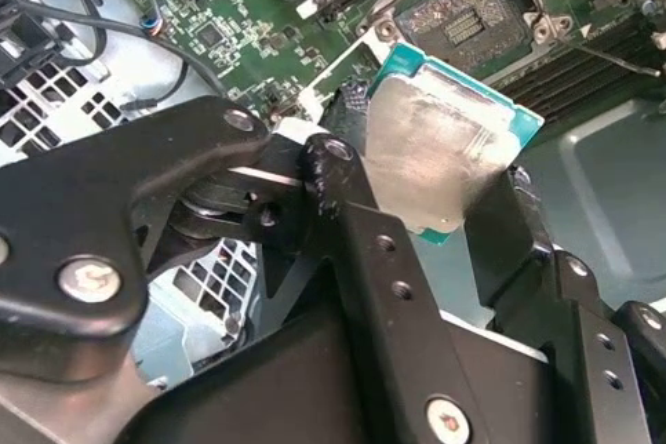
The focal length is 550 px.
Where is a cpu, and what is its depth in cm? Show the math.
Position in the image: (436, 156)
Endpoints: (367, 111), (489, 181)
Apparent size = √((489 - 367)² + (181 - 111)²) = 141 px
Real size ≈ 3.9 cm
Depth = focal length · real size / apparent size = 550 · 3.9 / 141 = 15.2 cm
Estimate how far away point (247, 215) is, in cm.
10.5
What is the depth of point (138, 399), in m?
0.06
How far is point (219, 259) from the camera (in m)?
0.36
